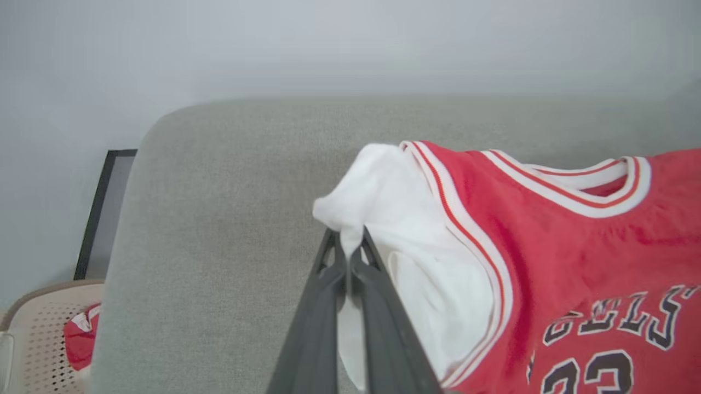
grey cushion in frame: True
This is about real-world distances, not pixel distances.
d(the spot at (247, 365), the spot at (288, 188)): 174 mm
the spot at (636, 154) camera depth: 325 mm
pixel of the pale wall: (328, 43)
